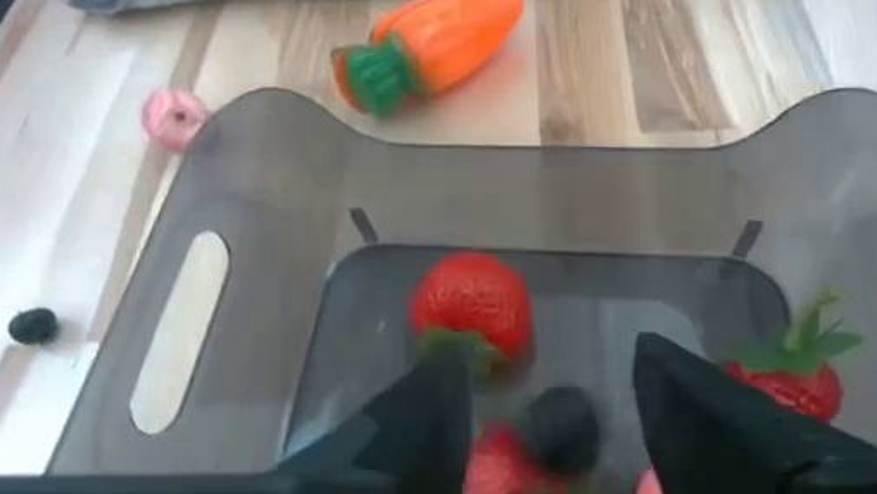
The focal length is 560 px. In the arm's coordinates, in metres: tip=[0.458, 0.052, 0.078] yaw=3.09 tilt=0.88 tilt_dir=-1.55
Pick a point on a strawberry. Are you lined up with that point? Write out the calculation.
Strawberry: pixel (470, 304)
Spot straight below the gripper: (555, 444)
Offset right in the image ≈ -0.025 m
Offset up in the image ≈ 0.036 m
Image right, in the arm's axes = (cos(yaw), sin(yaw)) = (cos(3.09), sin(3.09)) = (-0.999, 0.052)
Image up, in the arm's axes = (-sin(yaw), cos(yaw)) = (-0.052, -0.999)
Move = offset right * image right + offset up * image up = -0.025 * (-0.999, 0.052) + 0.036 * (-0.052, -0.999) = (0.023, -0.037) m
Goal = tip + move = (0.458, 0.052) + (0.023, -0.037) = (0.481, 0.015) m
Distance to move = sqrt(0.023^2 + (-0.037)^2) = 0.044 m
Lined up (within 0.02 m)? 0.044 >= 0.02, so no
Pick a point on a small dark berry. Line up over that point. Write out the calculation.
Small dark berry: pixel (561, 429)
Spot straight below the gripper: (555, 444)
Offset right in the image ≈ 0.003 m
Offset up in the image ≈ 0.005 m
Image right, in the arm's axes = (cos(yaw), sin(yaw)) = (cos(3.09), sin(3.09)) = (-0.999, 0.052)
Image up, in the arm's axes = (-sin(yaw), cos(yaw)) = (-0.052, -0.999)
Move = offset right * image right + offset up * image up = 0.003 * (-0.999, 0.052) + 0.005 * (-0.052, -0.999) = (-0.003, -0.005) m
Goal = tip + move = (0.458, 0.052) + (-0.003, -0.005) = (0.455, 0.047) m
Distance to move = sqrt((-0.003)^2 + (-0.005)^2) = 0.006 m
Already lined up (within 0.02 m)? 0.006 < 0.02, so yes
